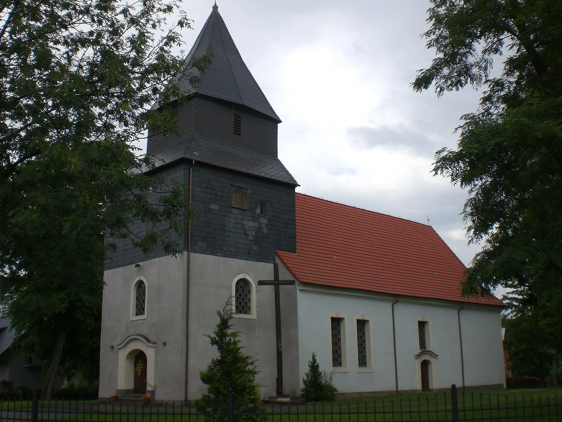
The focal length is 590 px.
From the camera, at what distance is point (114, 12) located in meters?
13.5

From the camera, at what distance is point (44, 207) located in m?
11.6

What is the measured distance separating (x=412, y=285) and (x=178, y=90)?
56.7ft

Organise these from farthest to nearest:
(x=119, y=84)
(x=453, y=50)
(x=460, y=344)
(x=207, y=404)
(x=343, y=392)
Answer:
(x=460, y=344) → (x=343, y=392) → (x=453, y=50) → (x=119, y=84) → (x=207, y=404)

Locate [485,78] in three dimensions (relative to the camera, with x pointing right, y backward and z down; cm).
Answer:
(542, -1559, -351)

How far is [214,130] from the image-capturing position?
2296cm

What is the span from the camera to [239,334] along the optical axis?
1959 cm

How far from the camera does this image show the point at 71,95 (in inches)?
458

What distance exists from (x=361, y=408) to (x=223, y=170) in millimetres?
10179

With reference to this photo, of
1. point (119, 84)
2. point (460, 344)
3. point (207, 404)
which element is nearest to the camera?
point (207, 404)

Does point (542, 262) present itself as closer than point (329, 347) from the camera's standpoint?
Yes

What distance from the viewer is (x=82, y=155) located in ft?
37.2

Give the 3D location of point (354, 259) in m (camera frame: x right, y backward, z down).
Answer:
(3.33, -26.56, 2.17)

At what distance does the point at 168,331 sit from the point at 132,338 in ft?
6.89

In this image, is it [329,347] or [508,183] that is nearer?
[508,183]

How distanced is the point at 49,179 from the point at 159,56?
377 centimetres

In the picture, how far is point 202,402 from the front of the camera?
10.4m

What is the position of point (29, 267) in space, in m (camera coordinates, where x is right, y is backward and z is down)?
(-6.46, -14.99, 1.45)

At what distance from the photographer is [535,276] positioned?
13.0m

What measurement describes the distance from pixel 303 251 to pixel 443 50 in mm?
11299

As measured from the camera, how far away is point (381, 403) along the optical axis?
18.7 meters

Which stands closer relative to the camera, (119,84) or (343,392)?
(119,84)

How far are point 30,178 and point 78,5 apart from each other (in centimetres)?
435
